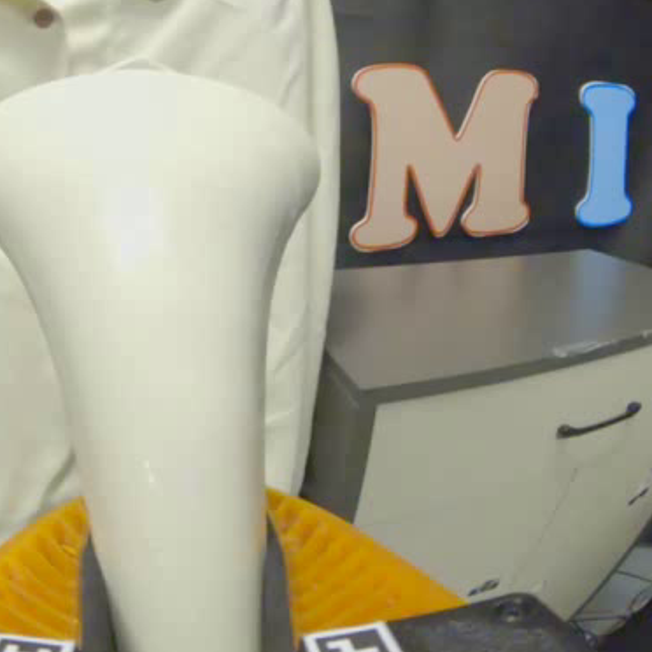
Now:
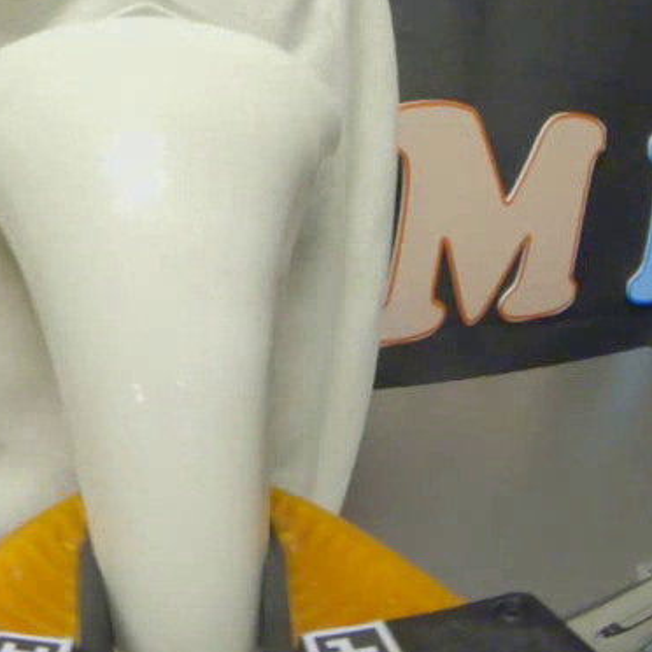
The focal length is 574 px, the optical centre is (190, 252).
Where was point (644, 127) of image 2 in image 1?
[574, 79]
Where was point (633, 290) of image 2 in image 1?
[582, 214]
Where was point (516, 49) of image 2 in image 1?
[457, 23]
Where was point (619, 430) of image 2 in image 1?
[549, 285]
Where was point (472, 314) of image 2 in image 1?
[439, 228]
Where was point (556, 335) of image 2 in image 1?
[513, 244]
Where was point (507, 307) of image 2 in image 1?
[469, 224]
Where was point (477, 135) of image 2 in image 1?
[427, 89]
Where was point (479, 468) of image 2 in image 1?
[436, 298]
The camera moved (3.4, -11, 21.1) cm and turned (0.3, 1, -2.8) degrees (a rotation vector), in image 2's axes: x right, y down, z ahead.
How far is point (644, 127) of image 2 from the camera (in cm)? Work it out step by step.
In image 1: (574, 79)
Lens distortion: too large to triangulate
Estimated depth: about 61.1 cm
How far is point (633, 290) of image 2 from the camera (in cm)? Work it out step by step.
In image 1: (582, 214)
Lens distortion: too large to triangulate
Estimated depth: about 67.8 cm
